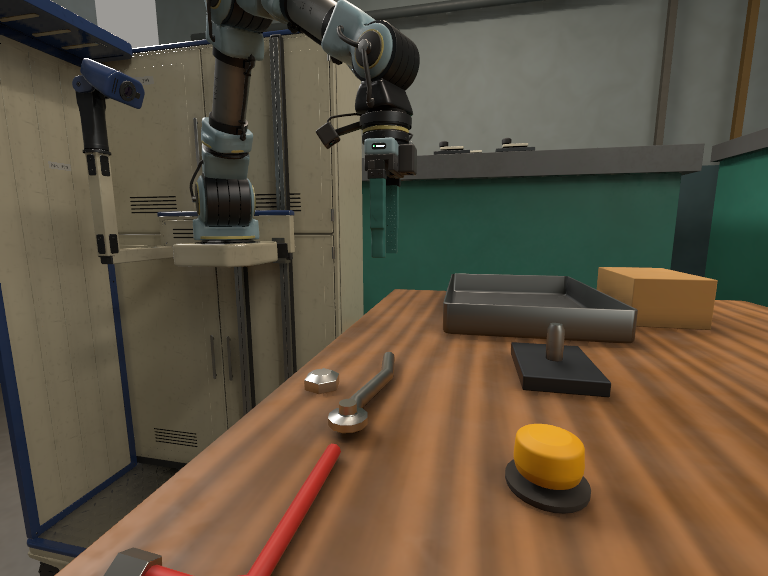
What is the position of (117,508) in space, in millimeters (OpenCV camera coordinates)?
(-770, 637, 1101)

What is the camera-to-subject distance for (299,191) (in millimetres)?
1025

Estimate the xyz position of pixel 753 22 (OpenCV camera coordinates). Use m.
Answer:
(3.248, -2.334, 3.349)

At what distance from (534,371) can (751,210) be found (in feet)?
10.506

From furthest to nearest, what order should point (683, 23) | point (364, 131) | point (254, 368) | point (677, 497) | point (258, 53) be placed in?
1. point (683, 23)
2. point (254, 368)
3. point (258, 53)
4. point (364, 131)
5. point (677, 497)

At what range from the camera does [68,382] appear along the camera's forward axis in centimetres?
107.0

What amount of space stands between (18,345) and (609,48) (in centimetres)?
497.6

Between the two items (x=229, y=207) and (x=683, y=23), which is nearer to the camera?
(x=229, y=207)

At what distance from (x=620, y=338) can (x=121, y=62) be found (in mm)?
1412

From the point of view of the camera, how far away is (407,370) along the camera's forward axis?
49.0 cm

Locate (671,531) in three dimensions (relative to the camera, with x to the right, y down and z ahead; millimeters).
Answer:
(174, 148, 231)

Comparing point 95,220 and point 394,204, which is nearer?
point 394,204

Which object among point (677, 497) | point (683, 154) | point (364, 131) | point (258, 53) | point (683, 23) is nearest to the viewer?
point (677, 497)

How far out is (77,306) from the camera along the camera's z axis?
1087 mm

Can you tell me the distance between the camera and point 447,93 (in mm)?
4210

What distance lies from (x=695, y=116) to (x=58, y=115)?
4.950 meters

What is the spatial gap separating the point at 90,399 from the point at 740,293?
3.690m

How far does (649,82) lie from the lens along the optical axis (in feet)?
12.439

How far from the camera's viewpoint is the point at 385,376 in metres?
0.437

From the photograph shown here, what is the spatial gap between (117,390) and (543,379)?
1324 mm

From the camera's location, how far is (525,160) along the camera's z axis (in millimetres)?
2193

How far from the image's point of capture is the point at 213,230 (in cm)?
88.5
